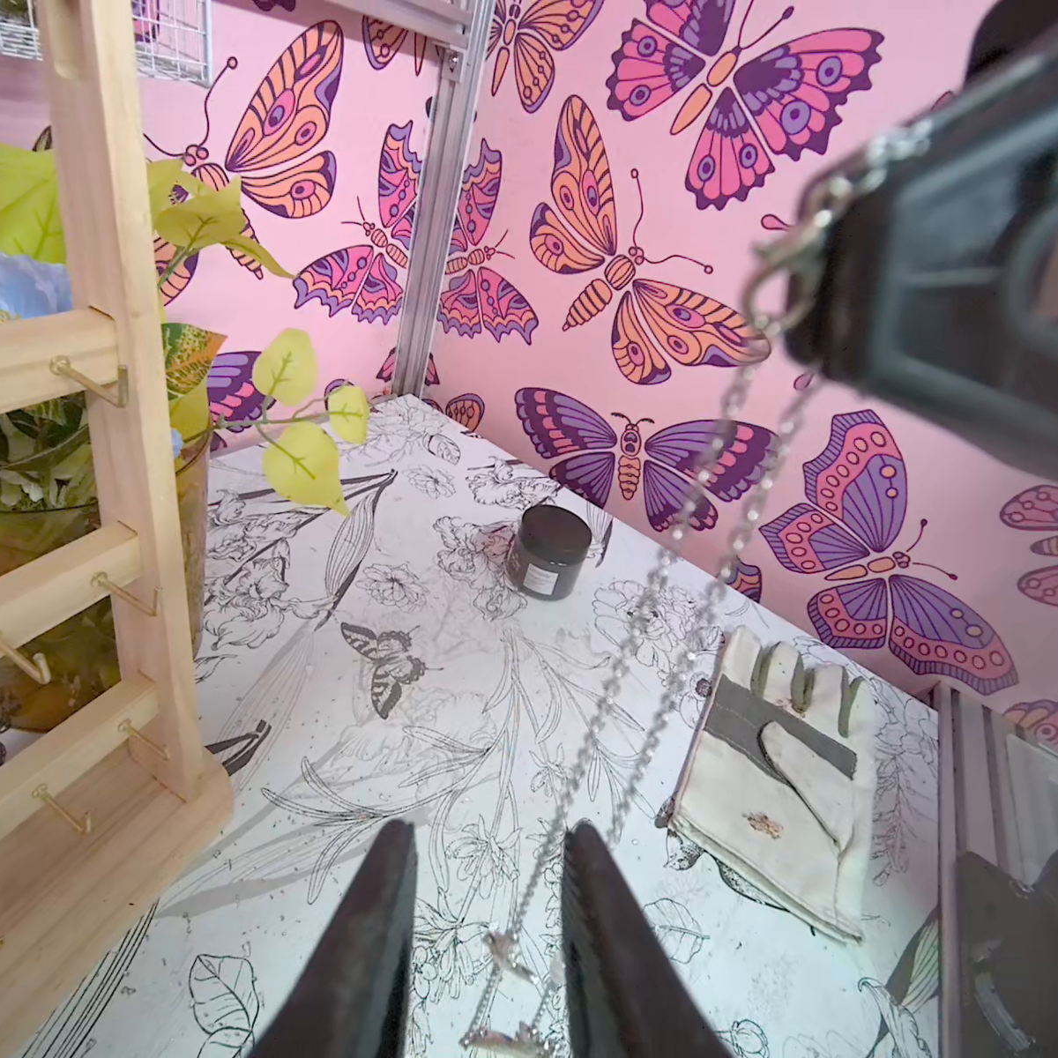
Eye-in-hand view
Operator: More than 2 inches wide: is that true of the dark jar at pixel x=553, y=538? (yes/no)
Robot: Yes.
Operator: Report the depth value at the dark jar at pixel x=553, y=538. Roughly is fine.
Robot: Depth: 56 centimeters.
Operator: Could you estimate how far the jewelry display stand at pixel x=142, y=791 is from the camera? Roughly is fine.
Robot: Estimated at 34 centimeters.
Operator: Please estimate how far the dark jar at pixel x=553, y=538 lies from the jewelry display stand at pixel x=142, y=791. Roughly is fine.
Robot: Estimated: 36 centimeters.
